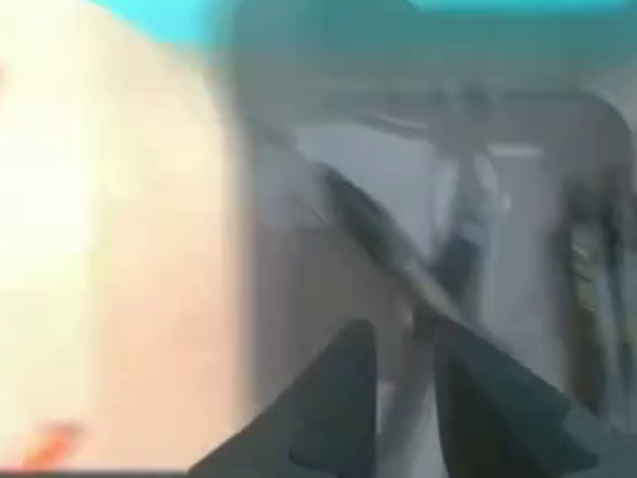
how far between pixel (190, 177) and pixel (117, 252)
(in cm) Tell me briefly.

Pixel (190, 177) and pixel (117, 252) are 3 centimetres apart.

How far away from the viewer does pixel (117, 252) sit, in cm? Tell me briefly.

Pixel (117, 252) appears at a camera distance of 20 centimetres.

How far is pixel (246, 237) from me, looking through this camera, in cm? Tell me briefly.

Seen from the camera, pixel (246, 237) lies at a depth of 20 centimetres.

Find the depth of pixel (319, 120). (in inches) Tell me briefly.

The range from the camera to pixel (319, 120) is 8 inches.

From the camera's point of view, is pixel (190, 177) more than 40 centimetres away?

no

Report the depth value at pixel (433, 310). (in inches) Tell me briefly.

In camera coordinates, pixel (433, 310) has a depth of 8 inches.

